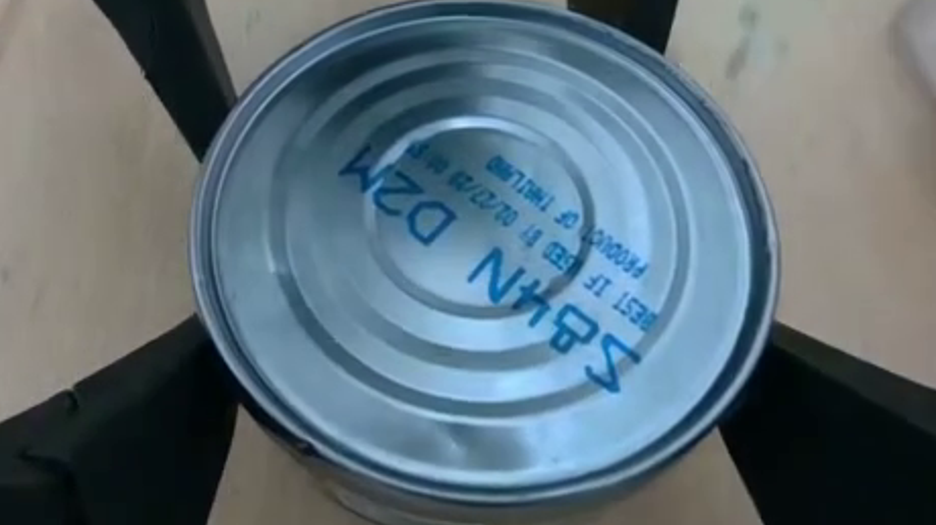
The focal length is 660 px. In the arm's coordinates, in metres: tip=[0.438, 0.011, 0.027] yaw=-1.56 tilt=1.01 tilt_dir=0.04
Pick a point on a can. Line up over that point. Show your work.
Can: at (487, 237)
Going straight down, the gripper lands at: (470, 332)
Gap right in the image ≈ 0.001 m
Gap up in the image ≈ -0.002 m
Image right, in the arm's axes = (cos(yaw), sin(yaw)) = (cos(-1.56), sin(-1.56)) = (0.011, -1.000)
Image up, in the arm's axes = (-sin(yaw), cos(yaw)) = (1.000, 0.011)
Move = gap right × image right + gap up × image up = 0.001 × (0.011, -1.000) + (-0.002) × (1.000, 0.011) = (-0.002, -0.001) m
New position = tip + move = (0.438, 0.011) + (-0.002, -0.001) = (0.436, 0.010) m
Length of the move = √((-0.002)² + (-0.001)²) = 0.002 m
Already lined up (within 0.02 m)? 0.002 < 0.02, so yes
